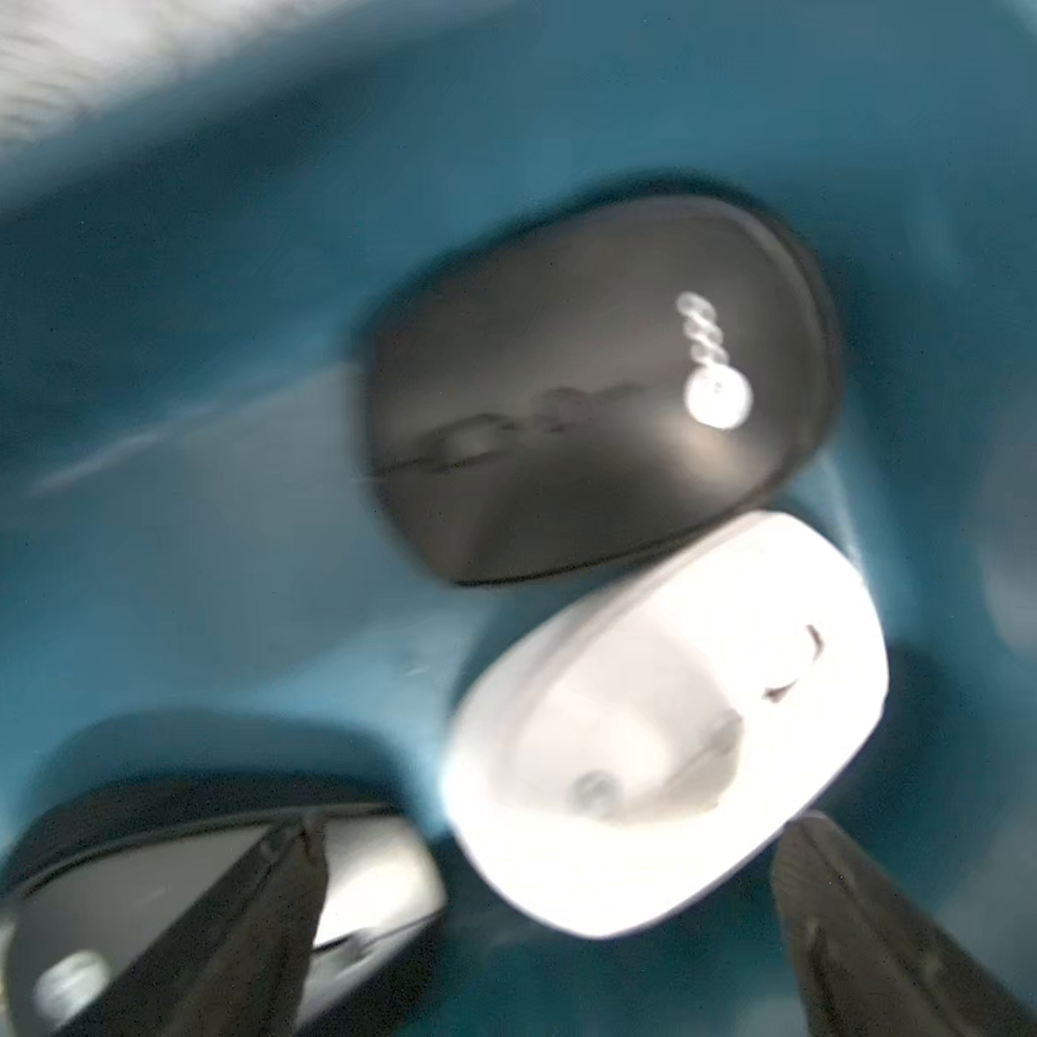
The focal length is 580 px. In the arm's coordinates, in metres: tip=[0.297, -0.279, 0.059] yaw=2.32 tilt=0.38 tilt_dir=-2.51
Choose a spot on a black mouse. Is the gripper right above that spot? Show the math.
Black mouse: at (604, 379)
Spot straight below the gripper: (534, 724)
Gap right in the picture ≈ 0.013 m
Gap up in the picture ≈ 0.073 m
Picture right, in the arm's axes = (cos(yaw), sin(yaw)) = (cos(2.32), sin(2.32)) = (-0.681, 0.732)
Picture up, in the arm's axes = (-sin(yaw), cos(yaw)) = (-0.732, -0.681)
Move = gap right × picture right + gap up × picture up = 0.013 × (-0.681, 0.732) + 0.073 × (-0.732, -0.681) = (-0.062, -0.040) m
Target = tip + move = (0.297, -0.279) + (-0.062, -0.040) = (0.235, -0.319) m
Distance to move = √((-0.062)² + (-0.040)²) = 0.074 m
Lined up (within 0.02 m)? 0.074 ≥ 0.02, so no
